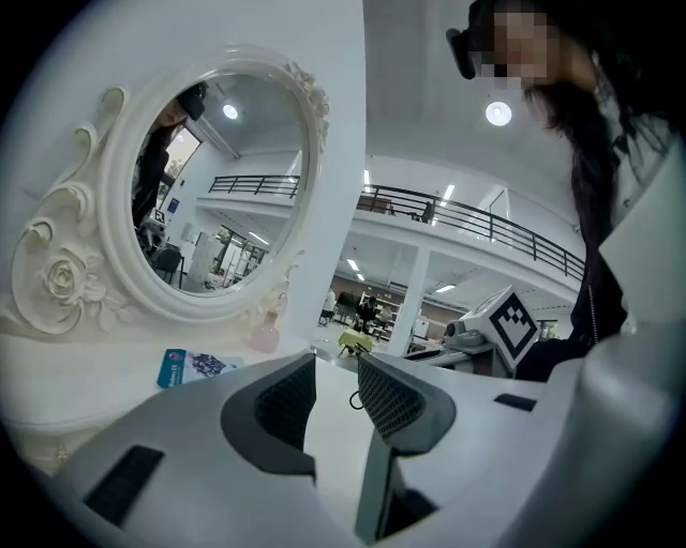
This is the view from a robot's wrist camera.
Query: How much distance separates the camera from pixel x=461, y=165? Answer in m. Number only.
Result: 2.935
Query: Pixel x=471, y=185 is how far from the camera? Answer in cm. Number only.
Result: 345.7
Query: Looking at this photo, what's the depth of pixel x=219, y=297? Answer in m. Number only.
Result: 0.320
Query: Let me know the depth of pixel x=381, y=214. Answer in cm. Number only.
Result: 299.1
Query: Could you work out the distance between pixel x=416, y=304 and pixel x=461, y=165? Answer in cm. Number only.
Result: 356.8
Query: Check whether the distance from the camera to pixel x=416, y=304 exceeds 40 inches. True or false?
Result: True
